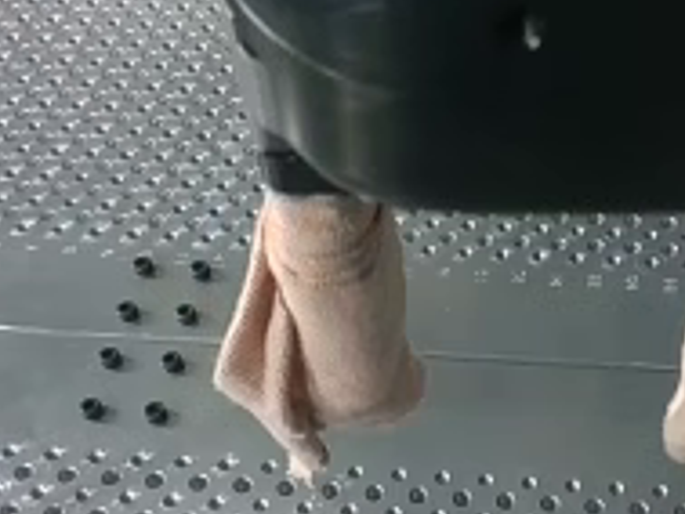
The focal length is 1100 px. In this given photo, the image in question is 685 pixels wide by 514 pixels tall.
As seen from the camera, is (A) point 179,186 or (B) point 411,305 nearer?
(B) point 411,305

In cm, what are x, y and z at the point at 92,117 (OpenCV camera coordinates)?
(-14.6, -8.2, 68.6)

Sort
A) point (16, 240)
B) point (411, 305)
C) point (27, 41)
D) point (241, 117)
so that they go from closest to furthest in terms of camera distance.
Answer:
point (411, 305) < point (16, 240) < point (241, 117) < point (27, 41)

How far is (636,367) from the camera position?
1.728ft

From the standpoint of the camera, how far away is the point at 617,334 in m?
0.54

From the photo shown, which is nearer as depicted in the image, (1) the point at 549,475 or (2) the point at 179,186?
(1) the point at 549,475

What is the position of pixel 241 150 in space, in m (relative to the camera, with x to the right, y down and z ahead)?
(-0.058, -0.062, 0.656)

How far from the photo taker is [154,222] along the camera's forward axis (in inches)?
24.57

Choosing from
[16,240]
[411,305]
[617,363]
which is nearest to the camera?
[617,363]

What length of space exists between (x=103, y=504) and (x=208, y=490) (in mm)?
46

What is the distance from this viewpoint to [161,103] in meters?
0.69

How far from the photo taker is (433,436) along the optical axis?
0.51m

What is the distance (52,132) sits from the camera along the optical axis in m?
0.68

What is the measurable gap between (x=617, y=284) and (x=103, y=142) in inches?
12.23

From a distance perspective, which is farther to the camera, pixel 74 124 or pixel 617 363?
pixel 74 124

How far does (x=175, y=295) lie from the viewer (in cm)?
58.6

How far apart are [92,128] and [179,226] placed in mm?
101

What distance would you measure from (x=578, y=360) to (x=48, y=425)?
0.834 feet

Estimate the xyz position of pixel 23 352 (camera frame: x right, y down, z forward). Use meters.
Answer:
(-0.156, 0.048, 0.569)

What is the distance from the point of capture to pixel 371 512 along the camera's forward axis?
1.605 ft

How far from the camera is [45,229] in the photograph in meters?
0.63

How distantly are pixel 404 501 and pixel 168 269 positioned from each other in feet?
0.62

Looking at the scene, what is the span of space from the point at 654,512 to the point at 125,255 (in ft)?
1.01
